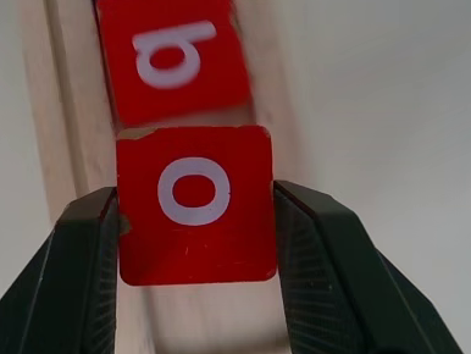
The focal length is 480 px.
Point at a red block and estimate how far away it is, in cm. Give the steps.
Location: (195, 184)
Edge pixels: (192, 126), (199, 283)
Size in pixels = sqrt((199 - 192)^2 + (283 - 126)^2) = 157 px
Actual size ≈ 3.1 cm
Depth = focal length * actual size / size in pixels = 480 * 3.1 / 157 = 9.5 cm
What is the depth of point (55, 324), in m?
0.061
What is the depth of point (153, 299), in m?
0.125
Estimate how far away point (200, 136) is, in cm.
9.8
